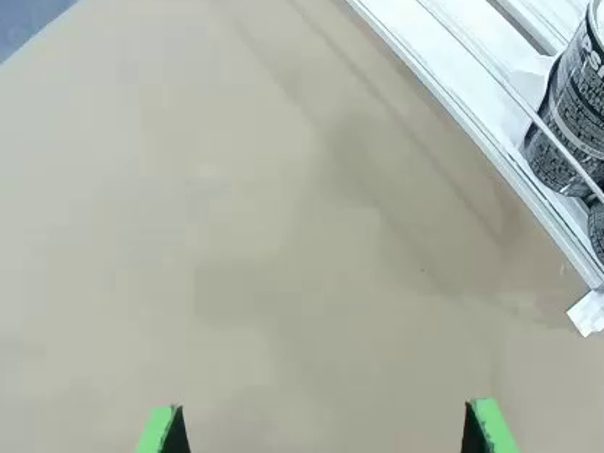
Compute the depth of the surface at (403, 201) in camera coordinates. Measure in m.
0.270 meters.

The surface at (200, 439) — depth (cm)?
25.9 centimeters.

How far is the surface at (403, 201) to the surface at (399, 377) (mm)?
91 millimeters.

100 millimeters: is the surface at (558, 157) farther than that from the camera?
Yes.

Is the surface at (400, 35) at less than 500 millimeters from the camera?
Yes.

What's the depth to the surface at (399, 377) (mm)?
251 millimeters.

